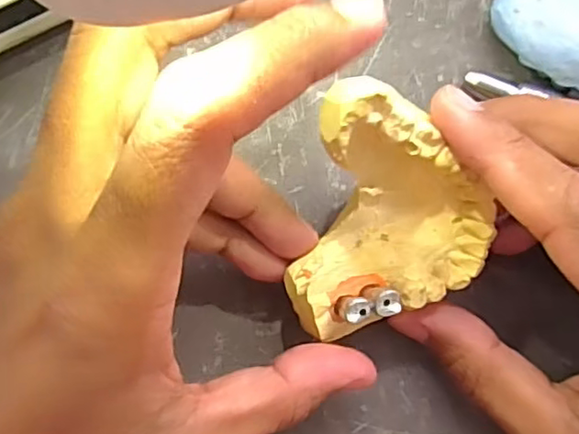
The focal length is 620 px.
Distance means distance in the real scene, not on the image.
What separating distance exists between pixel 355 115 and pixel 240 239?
0.166 ft

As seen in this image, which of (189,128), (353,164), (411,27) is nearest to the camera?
(189,128)

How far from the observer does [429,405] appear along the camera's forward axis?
0.655ft

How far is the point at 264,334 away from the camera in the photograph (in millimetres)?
197

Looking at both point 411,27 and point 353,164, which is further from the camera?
point 411,27

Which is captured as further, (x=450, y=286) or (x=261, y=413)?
(x=450, y=286)

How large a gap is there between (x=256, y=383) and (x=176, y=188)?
0.225 ft

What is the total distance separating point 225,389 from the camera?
0.16 meters

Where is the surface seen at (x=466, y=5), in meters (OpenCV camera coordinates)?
(0.060, -0.071, 0.223)

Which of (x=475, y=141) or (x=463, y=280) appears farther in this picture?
(x=463, y=280)

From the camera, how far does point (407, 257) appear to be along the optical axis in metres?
0.18

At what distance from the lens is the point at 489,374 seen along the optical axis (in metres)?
0.18

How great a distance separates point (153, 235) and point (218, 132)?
22mm

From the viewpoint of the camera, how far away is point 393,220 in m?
0.19

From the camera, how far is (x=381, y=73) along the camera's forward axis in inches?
8.49

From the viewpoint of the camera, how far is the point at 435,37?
221mm

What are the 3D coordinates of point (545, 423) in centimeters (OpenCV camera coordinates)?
(7.1, 5.7, 17.3)

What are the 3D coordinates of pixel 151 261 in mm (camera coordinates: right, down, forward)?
(-26, 8, 114)

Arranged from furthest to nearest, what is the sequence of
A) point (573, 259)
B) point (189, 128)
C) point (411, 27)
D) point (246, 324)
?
1. point (411, 27)
2. point (246, 324)
3. point (573, 259)
4. point (189, 128)

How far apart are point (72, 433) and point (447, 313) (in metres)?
0.11

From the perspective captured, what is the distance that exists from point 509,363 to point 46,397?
12.6cm

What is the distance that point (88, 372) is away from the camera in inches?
4.65

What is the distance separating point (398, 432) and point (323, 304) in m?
0.06
